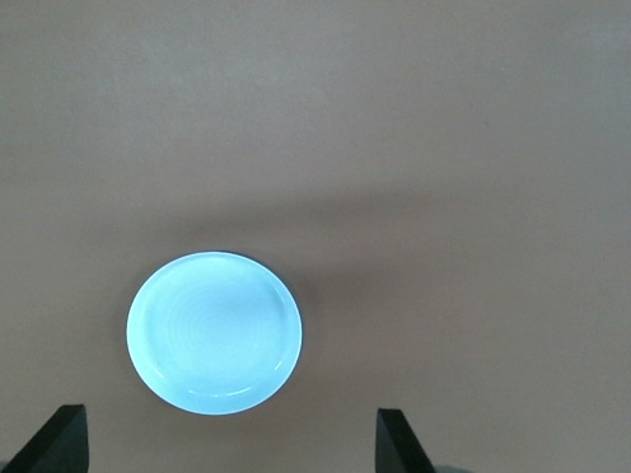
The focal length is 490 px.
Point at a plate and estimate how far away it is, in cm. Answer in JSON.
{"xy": [216, 335], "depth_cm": 53.7}
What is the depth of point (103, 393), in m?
0.549
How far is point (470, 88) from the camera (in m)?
0.493
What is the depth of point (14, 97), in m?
0.483
